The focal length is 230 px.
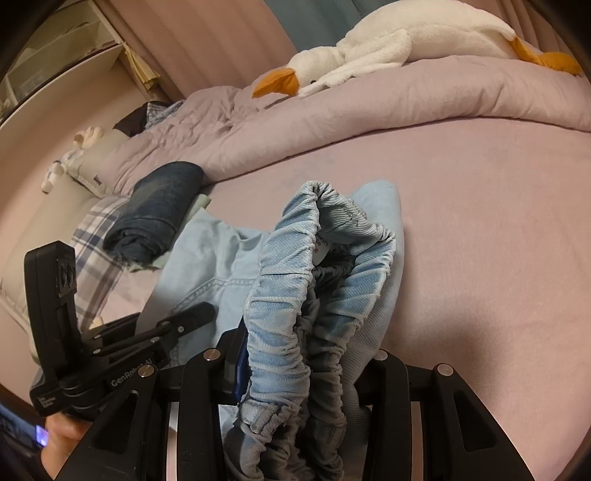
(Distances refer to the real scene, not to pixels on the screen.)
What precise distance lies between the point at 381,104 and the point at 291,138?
0.14 m

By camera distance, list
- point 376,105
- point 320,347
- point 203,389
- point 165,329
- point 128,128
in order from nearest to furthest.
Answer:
point 203,389
point 320,347
point 165,329
point 376,105
point 128,128

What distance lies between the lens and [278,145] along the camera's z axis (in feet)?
1.07

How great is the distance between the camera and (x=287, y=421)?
6.1cm

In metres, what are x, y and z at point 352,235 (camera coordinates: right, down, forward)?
(0.021, -0.004, 0.086)

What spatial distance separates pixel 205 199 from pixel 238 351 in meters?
0.35

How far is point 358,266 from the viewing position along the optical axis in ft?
0.29

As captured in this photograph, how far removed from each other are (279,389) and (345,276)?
0.163 feet

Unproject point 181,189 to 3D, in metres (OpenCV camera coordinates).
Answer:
(-0.198, -0.094, 0.344)

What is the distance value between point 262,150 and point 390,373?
344mm

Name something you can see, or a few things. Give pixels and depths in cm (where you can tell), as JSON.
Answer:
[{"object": "bunched elastic waistband", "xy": [281, 281], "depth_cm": 7.0}, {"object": "plaid pillow", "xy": [92, 244]}, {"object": "shelf", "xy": [55, 56]}]

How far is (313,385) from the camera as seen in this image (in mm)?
72

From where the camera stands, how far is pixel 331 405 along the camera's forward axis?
0.07 m

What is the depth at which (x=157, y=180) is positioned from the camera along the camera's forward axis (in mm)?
350

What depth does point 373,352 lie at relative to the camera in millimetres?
77

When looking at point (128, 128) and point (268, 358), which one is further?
point (128, 128)

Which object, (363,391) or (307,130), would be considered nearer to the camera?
(363,391)

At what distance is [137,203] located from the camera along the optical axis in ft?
1.06
